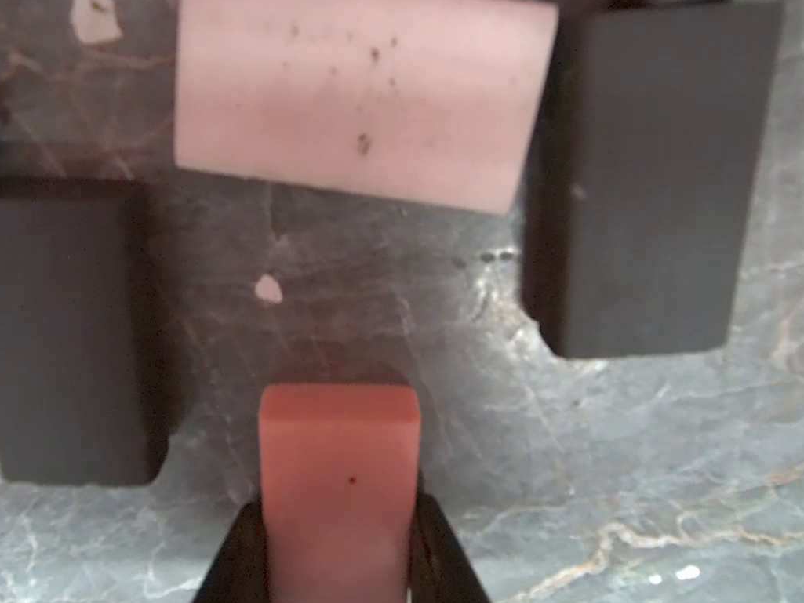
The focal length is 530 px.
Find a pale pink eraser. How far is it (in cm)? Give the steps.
Location: (357, 83)
Endpoints: (177, 54), (535, 114)
Size in the image = sqrt((535 - 177)^2 + (114 - 54)^2) = 363 px
Real size: about 4.4 cm
Depth = focal length * real size / size in the image = 530 * 4.4 / 363 = 6.4 cm
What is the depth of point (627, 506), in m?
0.10
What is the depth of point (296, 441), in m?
0.08
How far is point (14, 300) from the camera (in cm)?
7.4
